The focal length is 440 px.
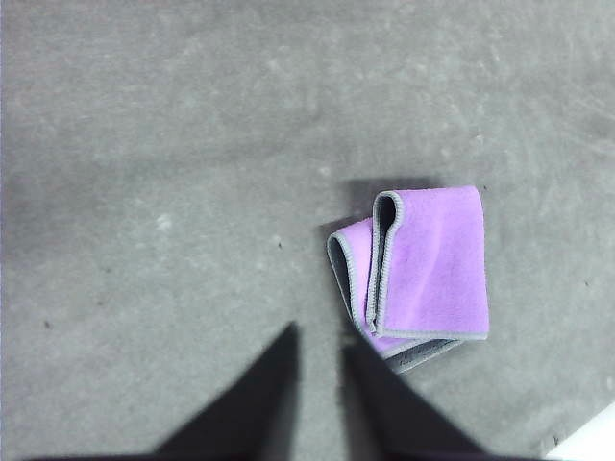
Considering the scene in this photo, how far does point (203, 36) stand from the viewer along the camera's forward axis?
31.1cm

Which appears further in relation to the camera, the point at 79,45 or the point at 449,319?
the point at 449,319

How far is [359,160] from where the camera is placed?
1.174 feet

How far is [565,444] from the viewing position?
1.385 feet

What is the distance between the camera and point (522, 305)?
419 millimetres

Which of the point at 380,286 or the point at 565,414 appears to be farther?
the point at 565,414

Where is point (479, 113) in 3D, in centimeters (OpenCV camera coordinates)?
(15.5, -11.3, 42.7)

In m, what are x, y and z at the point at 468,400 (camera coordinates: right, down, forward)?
(0.127, 0.147, 0.375)

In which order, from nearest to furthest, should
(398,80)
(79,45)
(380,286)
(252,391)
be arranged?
(252,391)
(79,45)
(380,286)
(398,80)

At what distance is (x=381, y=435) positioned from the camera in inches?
2.86

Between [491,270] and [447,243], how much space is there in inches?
3.31

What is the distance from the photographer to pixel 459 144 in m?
0.410

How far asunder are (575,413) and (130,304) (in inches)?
16.79

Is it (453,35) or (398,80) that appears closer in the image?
(398,80)

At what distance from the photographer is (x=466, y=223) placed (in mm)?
356

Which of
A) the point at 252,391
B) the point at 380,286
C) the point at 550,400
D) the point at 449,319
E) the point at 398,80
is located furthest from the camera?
the point at 550,400

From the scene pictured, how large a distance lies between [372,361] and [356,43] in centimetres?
33.1

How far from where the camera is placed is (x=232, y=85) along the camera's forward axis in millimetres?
316

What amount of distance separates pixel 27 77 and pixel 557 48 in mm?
519

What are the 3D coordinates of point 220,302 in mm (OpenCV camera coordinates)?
(-66, 48, 292)

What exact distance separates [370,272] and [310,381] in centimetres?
9.0

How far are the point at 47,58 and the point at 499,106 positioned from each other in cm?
38.8

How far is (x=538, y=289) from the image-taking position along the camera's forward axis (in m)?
0.432
